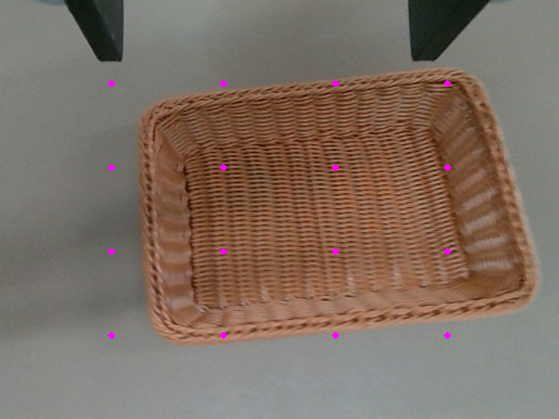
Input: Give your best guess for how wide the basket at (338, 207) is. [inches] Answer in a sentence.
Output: It measures about 9.5 in.
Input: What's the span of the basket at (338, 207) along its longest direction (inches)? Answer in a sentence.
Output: I'd guess 13.4 in.
